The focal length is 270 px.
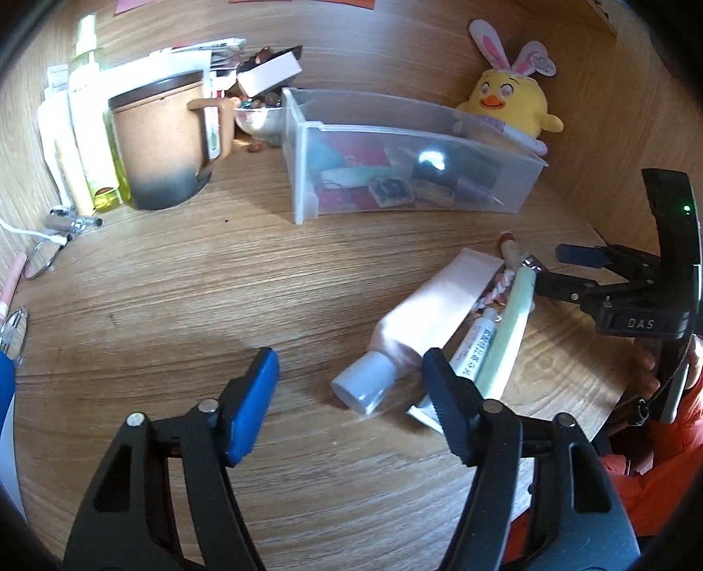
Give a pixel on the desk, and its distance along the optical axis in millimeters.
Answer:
(219, 285), 151 millimeters

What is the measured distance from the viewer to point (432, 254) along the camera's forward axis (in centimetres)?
19.5

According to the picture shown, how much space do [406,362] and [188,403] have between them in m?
0.106

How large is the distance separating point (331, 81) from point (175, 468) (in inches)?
18.34

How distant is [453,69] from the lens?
1.138 feet

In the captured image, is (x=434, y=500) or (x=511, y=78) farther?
(x=511, y=78)

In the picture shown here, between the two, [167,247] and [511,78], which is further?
[511,78]

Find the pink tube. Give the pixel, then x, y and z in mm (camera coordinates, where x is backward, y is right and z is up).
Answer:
(422, 307), at (-134, 36, -11)

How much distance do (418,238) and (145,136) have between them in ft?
0.757

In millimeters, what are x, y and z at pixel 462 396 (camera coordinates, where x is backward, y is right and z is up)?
(-77, 35, -36)

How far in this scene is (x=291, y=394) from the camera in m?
0.116

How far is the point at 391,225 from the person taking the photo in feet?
0.690

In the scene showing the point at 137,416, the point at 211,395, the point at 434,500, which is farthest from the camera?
the point at 211,395

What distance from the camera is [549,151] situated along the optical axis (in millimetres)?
353

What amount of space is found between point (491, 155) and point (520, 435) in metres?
0.218

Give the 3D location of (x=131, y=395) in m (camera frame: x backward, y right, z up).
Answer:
(-0.097, -0.114, -0.057)

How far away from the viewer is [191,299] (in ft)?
0.465

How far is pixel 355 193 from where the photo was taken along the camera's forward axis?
0.196m

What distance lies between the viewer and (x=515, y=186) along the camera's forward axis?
0.230 meters
